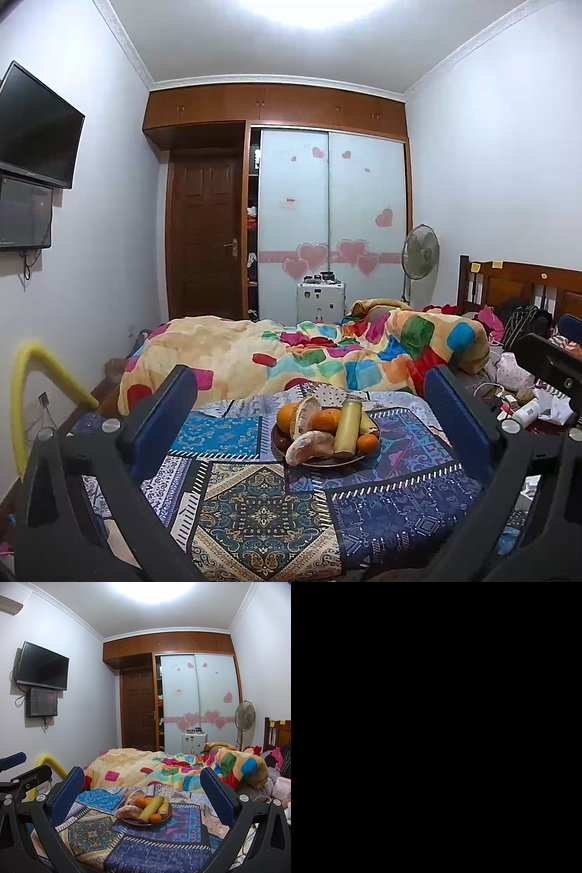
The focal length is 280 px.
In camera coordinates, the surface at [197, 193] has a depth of 8.9 ft.
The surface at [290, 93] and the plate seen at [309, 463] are 8.8 ft apart.
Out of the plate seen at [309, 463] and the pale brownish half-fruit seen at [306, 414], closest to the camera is the plate.
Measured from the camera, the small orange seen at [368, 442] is 1.2 ft away.
